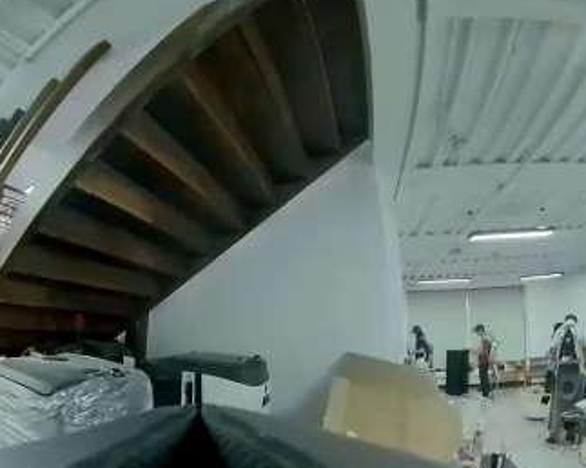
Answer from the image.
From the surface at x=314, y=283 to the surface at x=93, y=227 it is 1.328 meters.
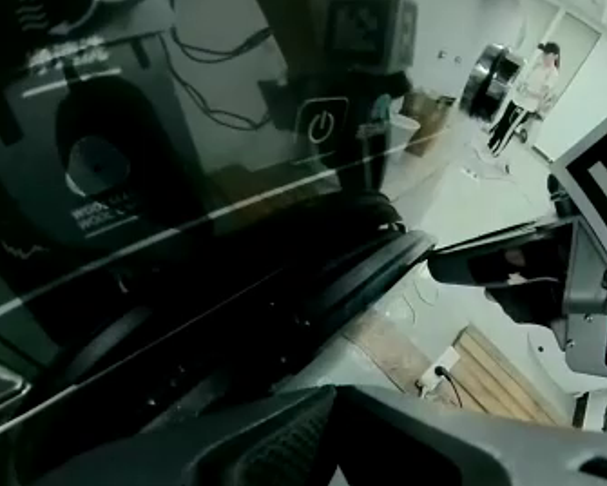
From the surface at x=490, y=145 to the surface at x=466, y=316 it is 2.787 meters.
